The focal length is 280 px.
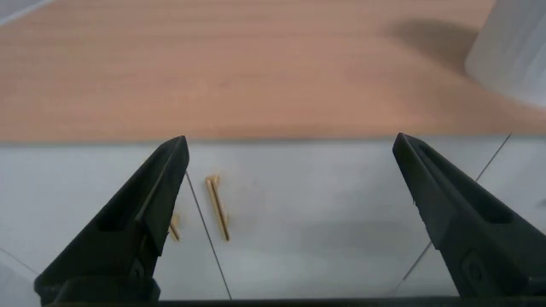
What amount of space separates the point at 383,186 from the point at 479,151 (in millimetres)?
125

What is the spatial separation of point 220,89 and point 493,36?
0.342 metres

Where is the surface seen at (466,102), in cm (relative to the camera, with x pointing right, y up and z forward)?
(23.5, 6.4, 33.5)

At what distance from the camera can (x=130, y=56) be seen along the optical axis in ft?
1.456

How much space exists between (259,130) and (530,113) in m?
0.311

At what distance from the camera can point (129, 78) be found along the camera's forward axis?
388mm

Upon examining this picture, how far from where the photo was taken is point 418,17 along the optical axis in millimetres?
583

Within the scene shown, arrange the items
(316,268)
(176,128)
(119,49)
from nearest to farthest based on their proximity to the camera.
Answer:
(176,128), (119,49), (316,268)

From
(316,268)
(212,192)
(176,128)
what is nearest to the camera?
(176,128)

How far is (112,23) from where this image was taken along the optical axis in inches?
22.35

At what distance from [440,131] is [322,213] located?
212 mm

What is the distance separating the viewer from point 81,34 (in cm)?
52.4

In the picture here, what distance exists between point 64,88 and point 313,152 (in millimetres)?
346

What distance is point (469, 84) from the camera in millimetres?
366

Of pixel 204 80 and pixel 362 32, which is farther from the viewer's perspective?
pixel 362 32

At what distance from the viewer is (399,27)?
0.541 meters

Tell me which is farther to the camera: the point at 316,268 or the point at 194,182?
the point at 316,268

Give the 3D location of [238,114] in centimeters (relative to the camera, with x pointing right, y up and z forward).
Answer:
(-3.9, 4.7, 31.9)

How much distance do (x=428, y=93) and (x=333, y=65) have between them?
0.136 metres

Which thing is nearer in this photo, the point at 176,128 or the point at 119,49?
the point at 176,128

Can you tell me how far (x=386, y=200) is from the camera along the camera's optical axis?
1.385ft

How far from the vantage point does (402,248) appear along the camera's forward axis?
21.78 inches

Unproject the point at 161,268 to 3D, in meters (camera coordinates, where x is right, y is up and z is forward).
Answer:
(-0.244, -0.247, 0.606)
